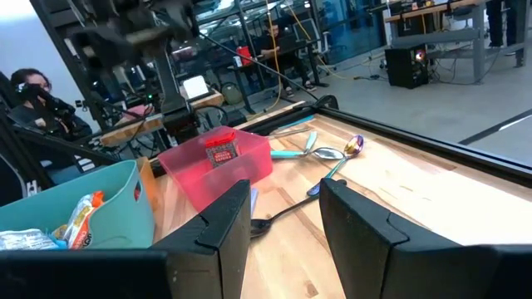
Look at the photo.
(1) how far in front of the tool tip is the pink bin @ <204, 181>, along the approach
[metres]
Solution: ~0.314 metres.
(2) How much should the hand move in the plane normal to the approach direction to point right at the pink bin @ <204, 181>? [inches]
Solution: Left by 4.5 inches / down by 6.3 inches.
